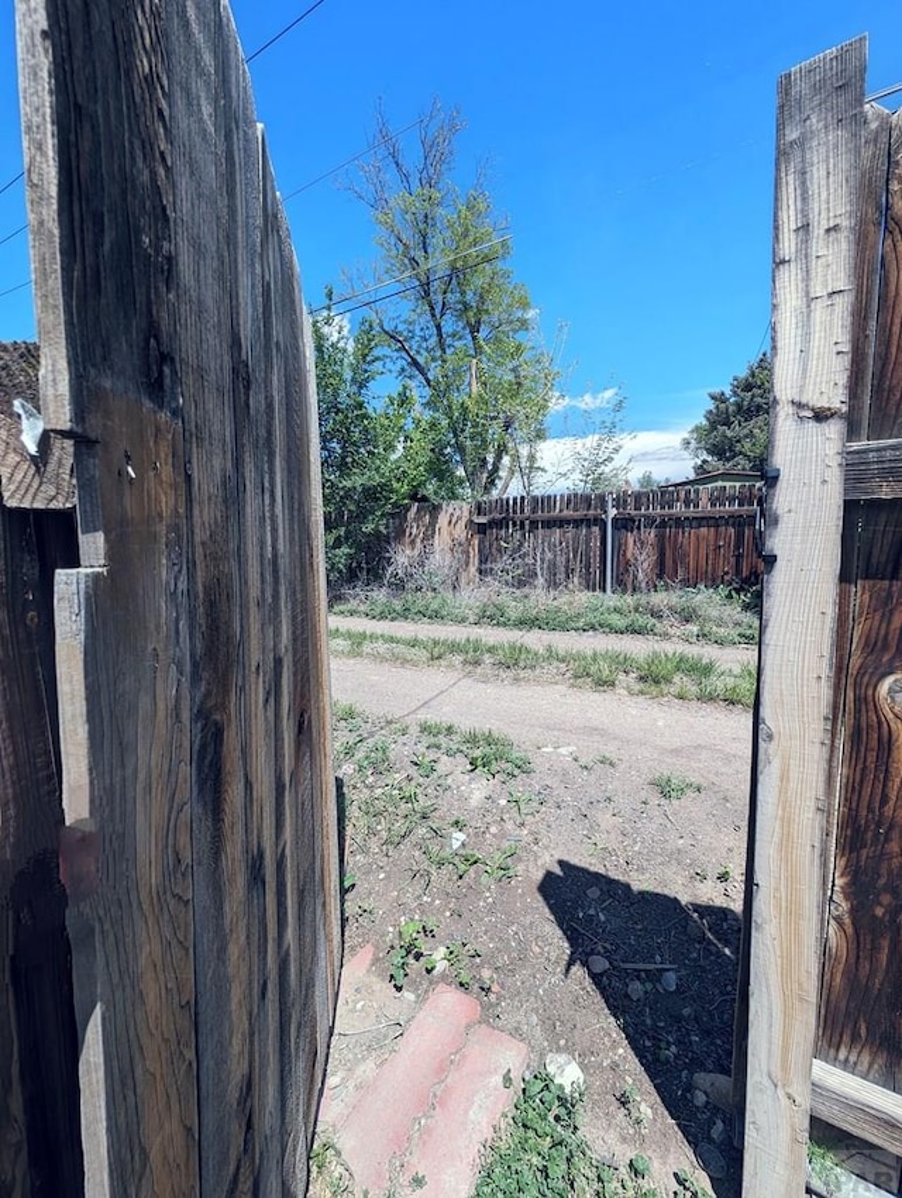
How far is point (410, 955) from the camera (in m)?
2.242
